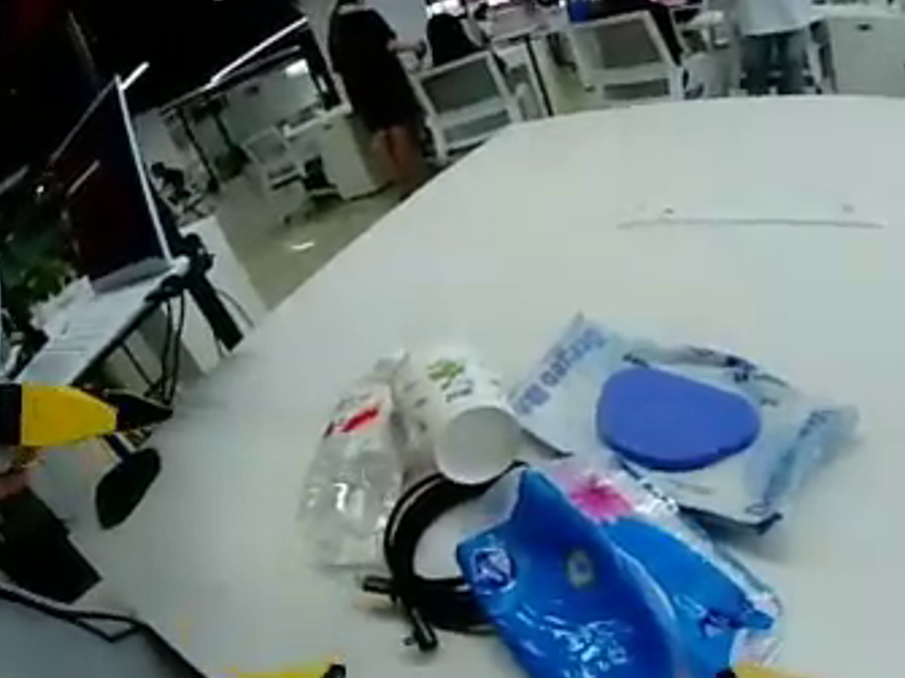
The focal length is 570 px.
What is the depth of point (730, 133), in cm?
75.0
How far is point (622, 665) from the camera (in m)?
0.229
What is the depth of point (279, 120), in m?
4.685
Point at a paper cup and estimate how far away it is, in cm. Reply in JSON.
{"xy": [452, 401], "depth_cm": 31.5}
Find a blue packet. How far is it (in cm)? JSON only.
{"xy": [619, 609], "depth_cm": 23.8}
